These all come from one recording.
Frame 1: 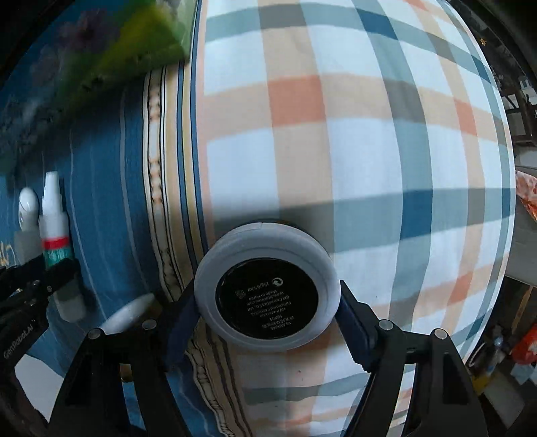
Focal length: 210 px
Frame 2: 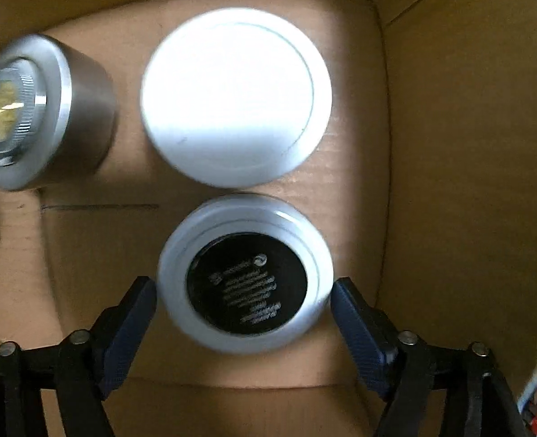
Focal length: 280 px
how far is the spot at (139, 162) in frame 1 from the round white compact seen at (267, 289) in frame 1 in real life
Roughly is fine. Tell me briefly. Roughly 10 cm.
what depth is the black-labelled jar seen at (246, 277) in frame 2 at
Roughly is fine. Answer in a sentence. It's roughly 10 cm from the lens.
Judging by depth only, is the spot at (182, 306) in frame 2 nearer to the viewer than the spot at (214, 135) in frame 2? No
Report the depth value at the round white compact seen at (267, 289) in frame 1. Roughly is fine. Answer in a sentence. The round white compact seen at (267, 289) in frame 1 sits about 9 cm away.
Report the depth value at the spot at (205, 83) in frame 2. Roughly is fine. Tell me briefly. 8 cm or so.
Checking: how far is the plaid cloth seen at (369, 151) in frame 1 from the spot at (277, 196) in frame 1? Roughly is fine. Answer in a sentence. It's about 6 cm.
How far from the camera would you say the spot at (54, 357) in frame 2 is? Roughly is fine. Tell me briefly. Maybe 6 cm.
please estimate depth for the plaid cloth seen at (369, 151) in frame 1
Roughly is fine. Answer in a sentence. Its depth is about 9 cm.
